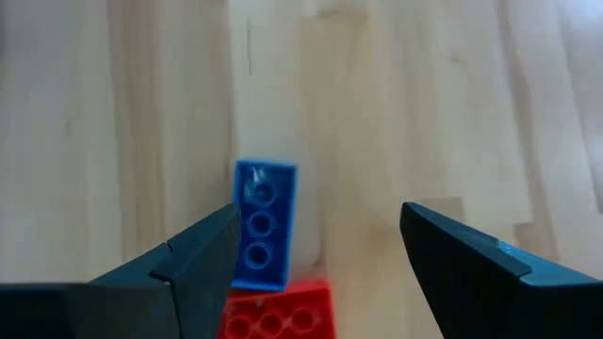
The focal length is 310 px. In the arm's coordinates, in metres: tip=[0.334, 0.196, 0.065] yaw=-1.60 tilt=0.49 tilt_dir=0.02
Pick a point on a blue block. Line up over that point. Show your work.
Blue block: pixel (262, 236)
Where the gripper would land: (322, 215)
Offset right in the image ≈ -0.031 m
Offset up in the image ≈ -0.011 m
Image right, in the arm's axes = (cos(yaw), sin(yaw)) = (cos(-1.60), sin(-1.60)) = (-0.029, -1.000)
Image up, in the arm's axes = (-sin(yaw), cos(yaw)) = (1.000, -0.029)
Move = offset right × image right + offset up × image up = -0.031 × (-0.029, -1.000) + (-0.011) × (1.000, -0.029) = (-0.010, 0.031) m
Goal = tip + move = (0.334, 0.196) + (-0.010, 0.031) = (0.324, 0.227) m
Distance to move = √((-0.010)² + 0.031²) = 0.033 m
Lined up already (within 0.02 m)? 0.033 ≥ 0.02, so no
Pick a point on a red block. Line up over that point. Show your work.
Red block: pixel (280, 311)
Where the gripper would land: (322, 215)
Offset right in the image ≈ -0.021 m
Offset up in the image ≈ -0.047 m
Image right, in the arm's axes = (cos(yaw), sin(yaw)) = (cos(-1.60), sin(-1.60)) = (-0.029, -1.000)
Image up, in the arm's axes = (-sin(yaw), cos(yaw)) = (1.000, -0.029)
Move = offset right × image right + offset up × image up = -0.021 × (-0.029, -1.000) + (-0.047) × (1.000, -0.029) = (-0.046, 0.022) m
Goal = tip + move = (0.334, 0.196) + (-0.046, 0.022) = (0.288, 0.218) m
Distance to move = √((-0.046)² + 0.022²) = 0.051 m
Lined up already (within 0.02 m)? 0.051 ≥ 0.02, so no
